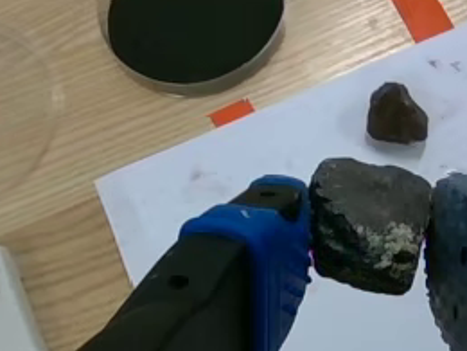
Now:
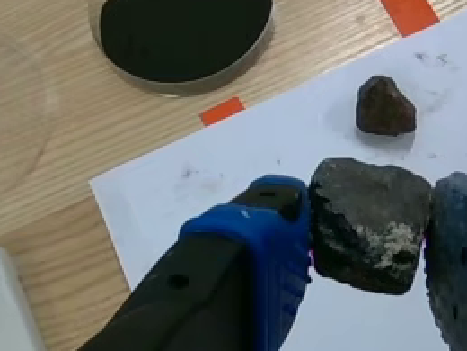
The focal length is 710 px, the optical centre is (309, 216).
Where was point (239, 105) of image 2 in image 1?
[249, 107]
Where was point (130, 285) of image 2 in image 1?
[133, 287]
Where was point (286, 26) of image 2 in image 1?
[298, 27]
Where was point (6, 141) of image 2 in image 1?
[10, 137]
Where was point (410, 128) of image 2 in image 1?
[421, 137]
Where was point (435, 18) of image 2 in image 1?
[449, 24]
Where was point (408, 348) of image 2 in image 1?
out of view
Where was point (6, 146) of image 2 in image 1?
[10, 143]
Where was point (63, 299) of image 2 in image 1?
[66, 301]
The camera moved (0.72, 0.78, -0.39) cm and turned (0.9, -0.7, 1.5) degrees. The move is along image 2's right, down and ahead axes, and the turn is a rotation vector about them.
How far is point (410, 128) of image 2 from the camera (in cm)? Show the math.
In image 1: (421, 137)
Lens distortion: small
Without the rotation = (421, 137) rotated by (-0.9, 0.7, -1.5) degrees = (428, 145)
Parallax in x = 428 - 410 = 18 px
Pixels from centre = 428 - 309 = 119 px
Depth = (focal length * move right - pixels from centre * move ahead) / parallax = (710 * 0.72 - 119 * (-0.39)) / 18 = (511.2 - (-46.41)) / 18 = 557.61 / 18 = 31.0 cm
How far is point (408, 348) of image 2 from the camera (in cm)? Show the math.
In image 1: out of view, so can't triangulate
Depth by eye ~ 28.5 cm
